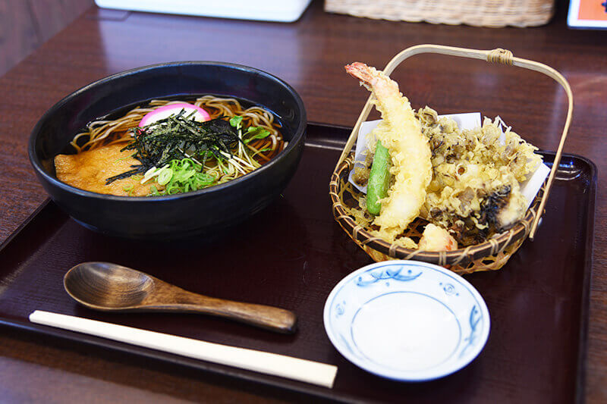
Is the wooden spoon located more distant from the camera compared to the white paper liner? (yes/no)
No.
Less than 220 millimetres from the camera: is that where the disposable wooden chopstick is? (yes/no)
No.
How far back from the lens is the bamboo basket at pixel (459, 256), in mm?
About 533 millimetres.
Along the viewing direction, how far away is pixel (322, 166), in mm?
About 681 millimetres.
